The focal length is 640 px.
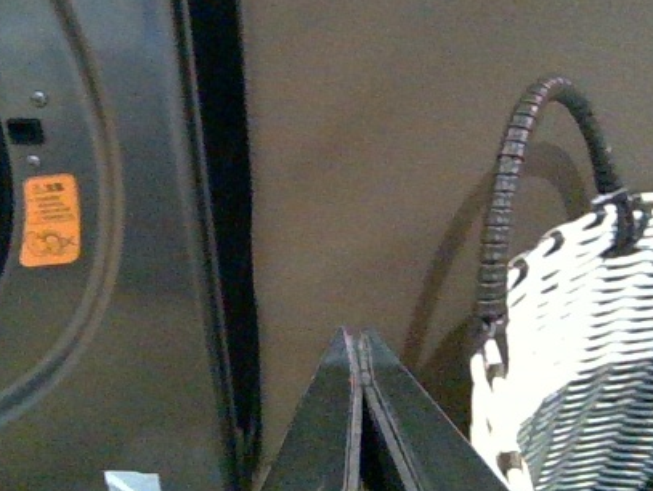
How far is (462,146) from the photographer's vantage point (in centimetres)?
32.1

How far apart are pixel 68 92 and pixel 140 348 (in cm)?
16.4

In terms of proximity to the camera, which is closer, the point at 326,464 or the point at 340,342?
the point at 326,464

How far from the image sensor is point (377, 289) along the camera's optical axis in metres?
0.374

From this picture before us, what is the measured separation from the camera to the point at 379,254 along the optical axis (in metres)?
0.360

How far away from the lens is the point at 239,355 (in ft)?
1.374

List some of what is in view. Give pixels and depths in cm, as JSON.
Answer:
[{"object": "dark handle", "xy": [511, 164], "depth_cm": 21.9}]

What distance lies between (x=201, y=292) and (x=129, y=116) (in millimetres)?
113

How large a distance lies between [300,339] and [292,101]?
0.156 m

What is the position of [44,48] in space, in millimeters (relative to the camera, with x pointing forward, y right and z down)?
(278, -129, -90)

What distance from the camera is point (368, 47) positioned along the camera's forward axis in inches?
11.70

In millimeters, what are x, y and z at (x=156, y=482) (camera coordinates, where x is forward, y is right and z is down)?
(446, -118, 164)

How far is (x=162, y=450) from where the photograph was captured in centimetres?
42.9

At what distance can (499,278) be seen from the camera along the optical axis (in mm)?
212

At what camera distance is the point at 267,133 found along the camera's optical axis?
0.331 meters

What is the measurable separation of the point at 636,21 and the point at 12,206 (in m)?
0.321

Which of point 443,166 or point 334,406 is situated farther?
point 443,166

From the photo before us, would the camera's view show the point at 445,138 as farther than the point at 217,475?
No
